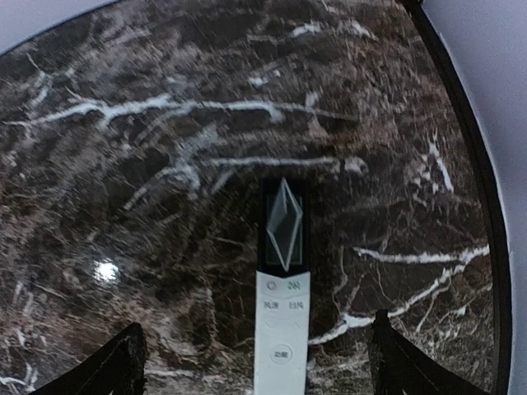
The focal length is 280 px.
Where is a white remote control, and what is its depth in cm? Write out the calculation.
Location: (282, 273)
Edges: (256, 286), (308, 287)
Span in pixels = √((308 − 256)² + (287 − 286)²) = 52 px
True span ≈ 2.8 cm
Distance from the camera = focal length × true span ÷ span in pixels = 280 × 2.8 ÷ 52 = 15.1 cm
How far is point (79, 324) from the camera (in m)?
0.17
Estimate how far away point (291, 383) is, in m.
0.14
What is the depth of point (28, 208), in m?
0.18
